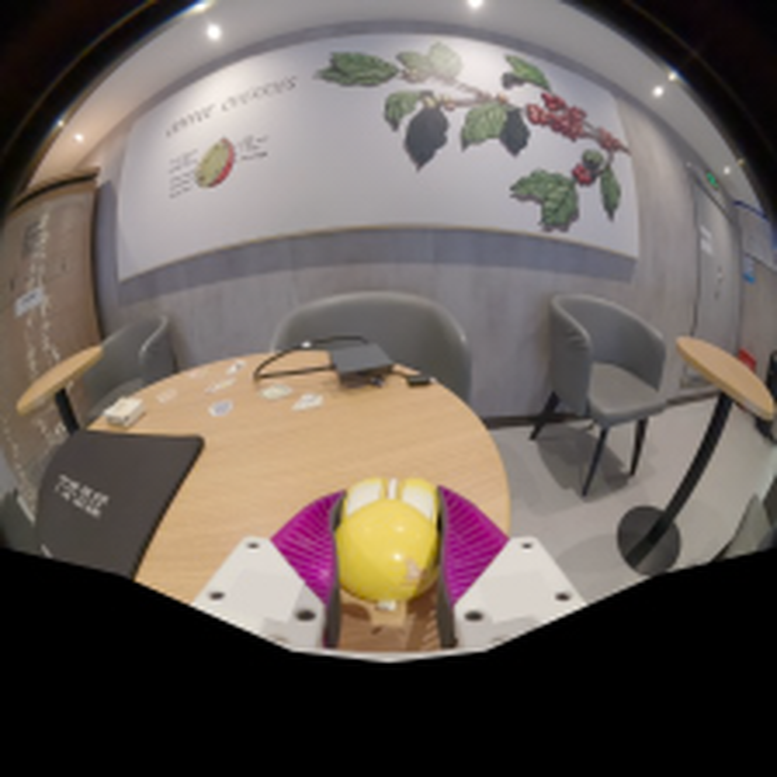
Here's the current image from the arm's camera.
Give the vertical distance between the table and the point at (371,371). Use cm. ~2.0 cm
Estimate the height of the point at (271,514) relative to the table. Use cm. ~0.0 cm
